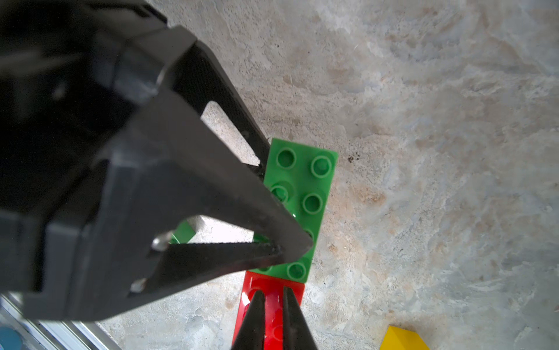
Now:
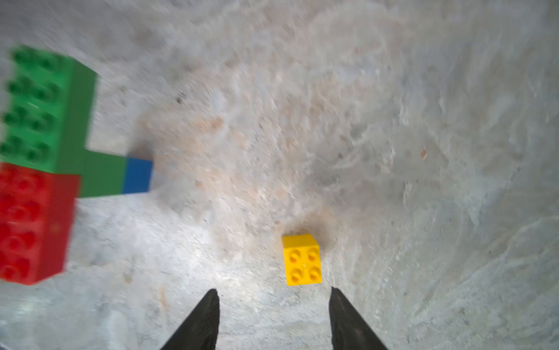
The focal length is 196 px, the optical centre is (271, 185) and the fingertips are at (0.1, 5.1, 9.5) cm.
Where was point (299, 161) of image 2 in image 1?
[440, 267]
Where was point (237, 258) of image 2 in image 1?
[339, 327]
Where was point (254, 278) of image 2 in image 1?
[347, 348]
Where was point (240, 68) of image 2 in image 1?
[428, 153]
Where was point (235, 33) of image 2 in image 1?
[442, 113]
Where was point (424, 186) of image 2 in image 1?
[541, 334]
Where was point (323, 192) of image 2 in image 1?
[447, 303]
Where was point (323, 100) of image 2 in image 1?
[494, 220]
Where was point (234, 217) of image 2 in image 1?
[353, 291]
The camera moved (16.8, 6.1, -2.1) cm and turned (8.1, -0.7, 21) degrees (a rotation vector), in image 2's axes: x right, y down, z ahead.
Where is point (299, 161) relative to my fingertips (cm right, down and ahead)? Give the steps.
Match in image 1: (440, 267)
Lens distortion: small
Corrected for the turn = (440, 267) rotated by (-8.1, 0.7, -21) degrees = (477, 229)
Shift in x = 477 − 299 = 178 px
Pixels from centre = 477 − 271 = 206 px
Depth = (focal length × move right − pixels from centre × move ahead) / shift = (196 × 16.8 − 206 × (-2.1)) / 178 = (3292.8 − (-432.6)) / 178 = 3725.4 / 178 = 20.9 cm
Right of the camera ≈ 3.0 cm
Down from the camera ≈ -2.4 cm
Offset = (right, down, depth) − fingertips = (3.0, -2.4, 20.9) − (0.1, 5.1, 9.5) = (2.9, -7.5, 11.4) cm
Is that point where the fingertips would close? no
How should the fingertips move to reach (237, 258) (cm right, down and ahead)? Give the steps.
Match in image 1: (339, 327)
Lens distortion: small
Corrected for the turn = (339, 327) rotated by (-8.1, 0.7, -21) degrees = (407, 334)
Shift in x = 407 − 237 = 170 px
Pixels from centre = 407 − 271 = 136 px
Depth = (focal length × move right − pixels from centre × move ahead) / shift = (196 × 16.8 − 136 × (-2.1)) / 170 = (3292.8 − (-285.6)) / 170 = 3578.4 / 170 = 21.0 cm
Right of the camera ≈ -3.6 cm
Down from the camera ≈ 7.3 cm
Offset = (right, down, depth) − fingertips = (-3.6, 7.3, 21.0) − (0.1, 5.1, 9.5) = (-3.7, 2.2, 11.5) cm
Is that point where the fingertips would close? no
